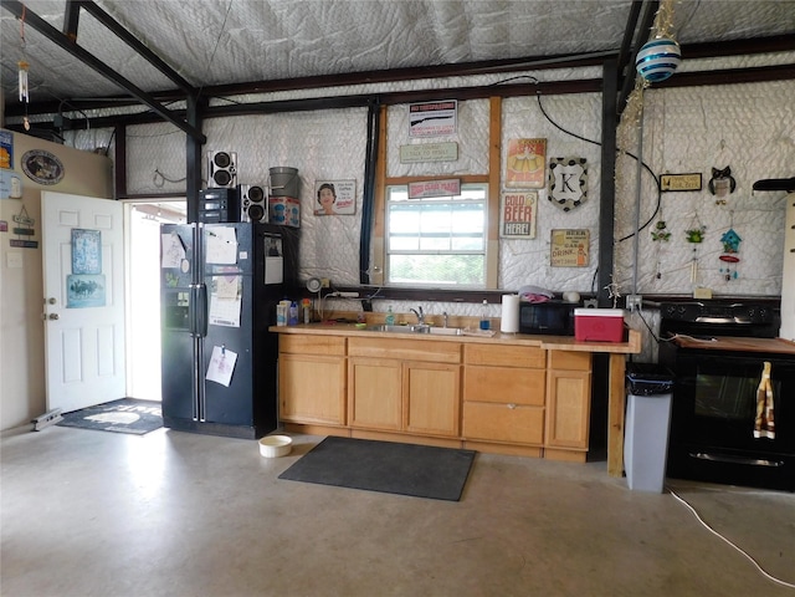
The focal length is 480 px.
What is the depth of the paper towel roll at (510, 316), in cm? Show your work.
Opposite edges: (510, 294), (509, 333)
True size ~ 31.6 cm
Apparent size = sqrt((510 - 509)**2 + (333 - 294)**2) = 39 px
Distance from the camera = focal length * true size / apparent size = 480 * 31.6 / 39 = 388.9 cm
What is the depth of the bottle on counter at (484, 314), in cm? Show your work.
Opposite edges: (485, 299), (485, 330)
True size ~ 26.6 cm
Apparent size = 330 - 299 = 31 px
Distance from the camera = focal length * true size / apparent size = 480 * 26.6 / 31 = 411.9 cm
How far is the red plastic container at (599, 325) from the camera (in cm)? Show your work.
Opposite edges: (573, 325), (624, 325)
True size ~ 35.7 cm
Apparent size = 624 - 573 = 51 px
Distance from the camera = focal length * true size / apparent size = 480 * 35.7 / 51 = 336.0 cm
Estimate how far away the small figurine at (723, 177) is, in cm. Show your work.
Opposite edges: (715, 167), (715, 195)
True size ~ 21.9 cm
Apparent size = 195 - 167 = 28 px
Distance from the camera = focal length * true size / apparent size = 480 * 21.9 / 28 = 375.4 cm
